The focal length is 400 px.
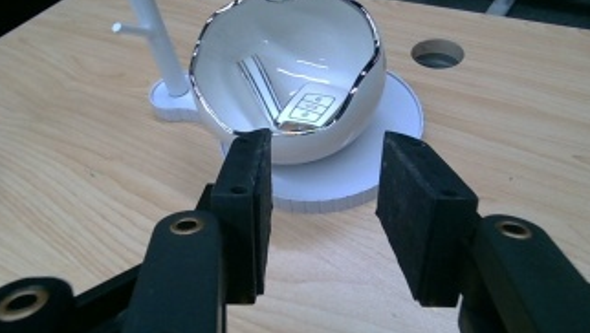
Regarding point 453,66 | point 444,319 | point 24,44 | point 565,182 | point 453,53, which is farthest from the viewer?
point 24,44

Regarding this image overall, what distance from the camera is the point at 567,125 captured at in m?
0.310

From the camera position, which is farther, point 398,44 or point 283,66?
point 398,44

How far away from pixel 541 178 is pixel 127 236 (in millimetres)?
304

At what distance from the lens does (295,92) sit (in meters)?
0.317

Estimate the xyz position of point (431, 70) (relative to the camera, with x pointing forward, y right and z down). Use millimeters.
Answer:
(373, 129, -91)

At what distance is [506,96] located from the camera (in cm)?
33.8

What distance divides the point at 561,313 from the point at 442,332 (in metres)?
0.197

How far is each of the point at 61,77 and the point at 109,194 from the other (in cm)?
20.9

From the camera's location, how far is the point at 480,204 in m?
0.275

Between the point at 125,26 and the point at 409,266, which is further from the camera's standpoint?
the point at 125,26

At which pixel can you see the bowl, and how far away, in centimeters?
[292, 86], 32.0 centimeters

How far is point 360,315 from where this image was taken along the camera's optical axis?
9.44 inches

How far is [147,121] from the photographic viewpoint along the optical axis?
1.247ft

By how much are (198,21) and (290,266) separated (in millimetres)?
355

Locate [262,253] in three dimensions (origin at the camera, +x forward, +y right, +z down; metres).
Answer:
(0.083, -0.007, 0.018)

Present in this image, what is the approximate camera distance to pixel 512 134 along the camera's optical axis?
0.311 metres

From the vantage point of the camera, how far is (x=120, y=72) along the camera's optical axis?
44.0 cm
